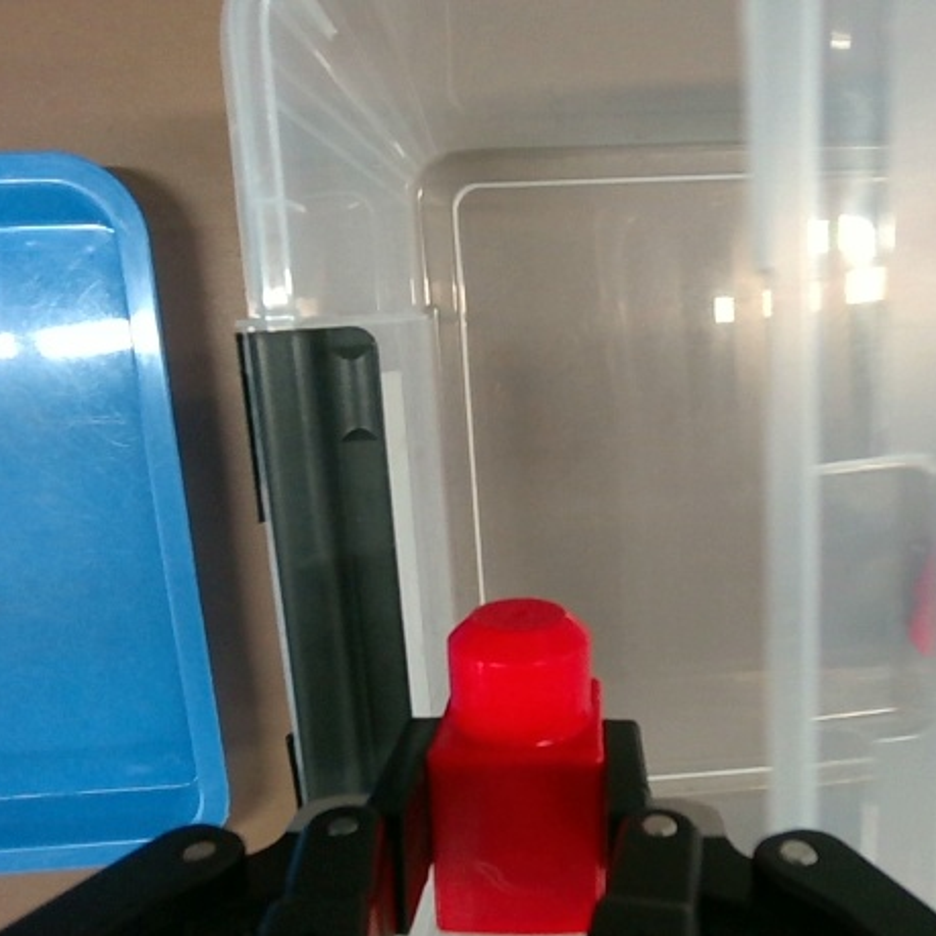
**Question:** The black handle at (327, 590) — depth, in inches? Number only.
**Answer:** 8.7

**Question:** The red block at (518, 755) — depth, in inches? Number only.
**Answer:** 5.4

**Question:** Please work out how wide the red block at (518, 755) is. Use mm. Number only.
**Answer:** 31

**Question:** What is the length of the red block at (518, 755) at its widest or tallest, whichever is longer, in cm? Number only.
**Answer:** 5.9

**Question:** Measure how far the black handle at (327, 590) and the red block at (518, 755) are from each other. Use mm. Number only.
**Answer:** 104

